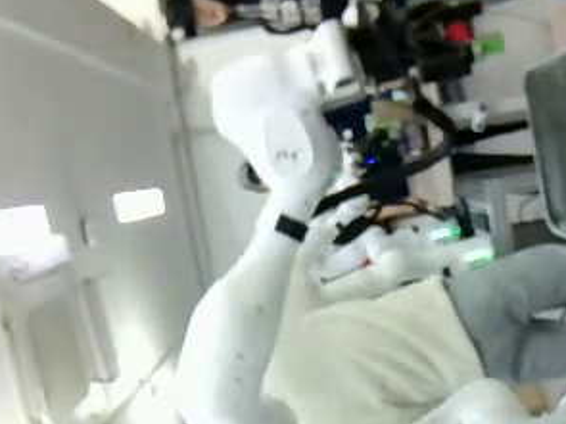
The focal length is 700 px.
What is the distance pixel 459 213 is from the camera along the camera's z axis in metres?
2.33

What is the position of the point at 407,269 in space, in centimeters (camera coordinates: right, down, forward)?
(42.0, 19.2, 233.9)

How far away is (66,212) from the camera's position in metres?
3.47

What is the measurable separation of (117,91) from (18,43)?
1.40 metres

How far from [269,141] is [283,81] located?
70 millimetres

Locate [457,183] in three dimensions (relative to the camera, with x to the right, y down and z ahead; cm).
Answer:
(57.8, -10.3, 229.3)

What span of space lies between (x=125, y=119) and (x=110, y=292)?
55.64 inches

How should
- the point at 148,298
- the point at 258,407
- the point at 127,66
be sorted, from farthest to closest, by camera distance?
the point at 127,66
the point at 148,298
the point at 258,407

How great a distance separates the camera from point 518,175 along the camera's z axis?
2256mm

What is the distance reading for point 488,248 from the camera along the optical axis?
2139 mm

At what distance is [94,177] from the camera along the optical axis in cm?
396.2

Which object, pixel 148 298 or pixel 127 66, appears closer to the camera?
pixel 148 298

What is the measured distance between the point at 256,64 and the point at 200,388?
15.50 inches

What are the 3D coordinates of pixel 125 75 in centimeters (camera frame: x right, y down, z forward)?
(-112.5, -98.3, 488.1)

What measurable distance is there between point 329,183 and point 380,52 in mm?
169

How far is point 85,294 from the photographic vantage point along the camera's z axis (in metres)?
3.40

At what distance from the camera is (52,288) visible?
311.0cm

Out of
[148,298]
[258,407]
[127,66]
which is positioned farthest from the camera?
[127,66]

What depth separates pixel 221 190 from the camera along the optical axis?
6.27 meters

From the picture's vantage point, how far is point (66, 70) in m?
3.83

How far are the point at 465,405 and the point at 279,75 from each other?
0.49 metres
